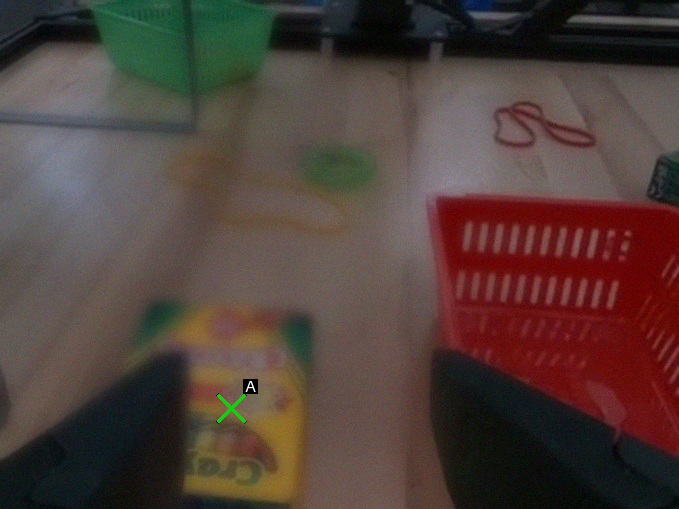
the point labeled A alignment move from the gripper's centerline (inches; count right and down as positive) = (-1, +3)
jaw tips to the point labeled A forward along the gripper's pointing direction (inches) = 5
